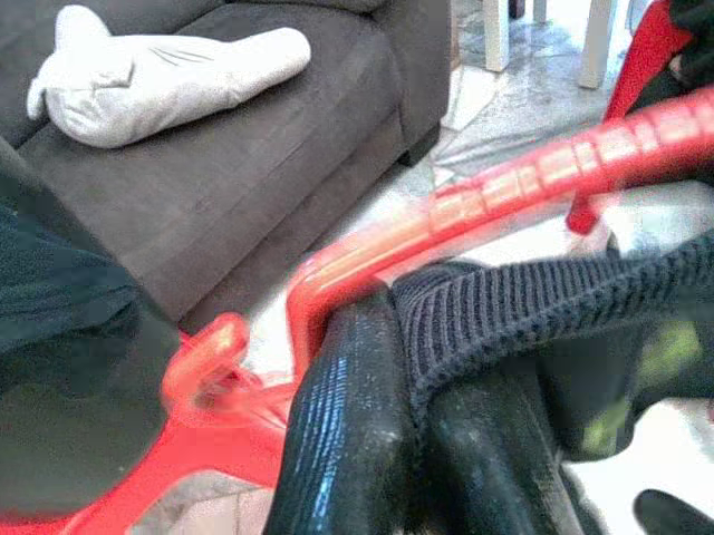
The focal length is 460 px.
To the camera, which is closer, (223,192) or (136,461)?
(136,461)

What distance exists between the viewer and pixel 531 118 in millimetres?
1139

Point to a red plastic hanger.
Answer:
(491, 201)

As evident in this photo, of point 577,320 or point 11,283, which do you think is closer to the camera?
point 577,320

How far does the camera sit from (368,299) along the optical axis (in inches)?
3.11

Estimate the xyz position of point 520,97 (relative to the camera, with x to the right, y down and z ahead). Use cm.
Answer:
(42.9, -45.6, 119.3)

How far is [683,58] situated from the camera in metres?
0.457

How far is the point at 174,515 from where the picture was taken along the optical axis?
0.793 metres

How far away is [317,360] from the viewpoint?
2.55 inches

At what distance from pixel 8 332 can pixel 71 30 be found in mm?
822

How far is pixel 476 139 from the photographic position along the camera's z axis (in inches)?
44.86

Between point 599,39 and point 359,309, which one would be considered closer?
point 359,309

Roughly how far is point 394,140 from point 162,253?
1.853 ft

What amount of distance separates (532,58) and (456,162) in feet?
1.485

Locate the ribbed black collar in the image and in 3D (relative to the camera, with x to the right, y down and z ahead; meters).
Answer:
(502,302), at (0.021, 0.005, 0.065)

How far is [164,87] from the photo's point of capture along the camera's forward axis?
0.654 m

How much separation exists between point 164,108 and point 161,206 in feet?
0.476

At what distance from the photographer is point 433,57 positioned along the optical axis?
3.196 feet

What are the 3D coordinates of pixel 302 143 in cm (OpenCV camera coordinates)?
(-9.8, -21.7, 78.1)
